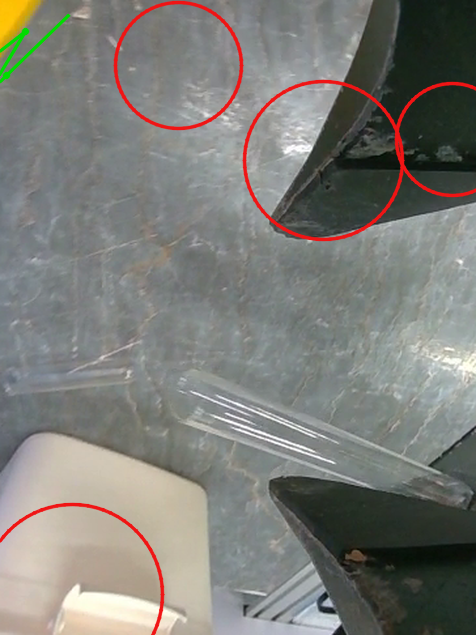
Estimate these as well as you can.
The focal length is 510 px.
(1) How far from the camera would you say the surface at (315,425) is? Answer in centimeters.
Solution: 43.1 centimeters
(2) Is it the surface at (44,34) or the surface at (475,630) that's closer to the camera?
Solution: the surface at (475,630)
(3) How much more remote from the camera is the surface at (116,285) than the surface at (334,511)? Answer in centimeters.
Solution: 21.7 centimeters
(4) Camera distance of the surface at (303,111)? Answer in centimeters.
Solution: 26.6 centimeters
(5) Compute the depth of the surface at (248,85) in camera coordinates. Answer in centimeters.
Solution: 25.7 centimeters
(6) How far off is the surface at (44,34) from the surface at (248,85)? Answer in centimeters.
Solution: 9.7 centimeters
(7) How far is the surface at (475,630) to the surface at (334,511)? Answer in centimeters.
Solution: 5.1 centimeters
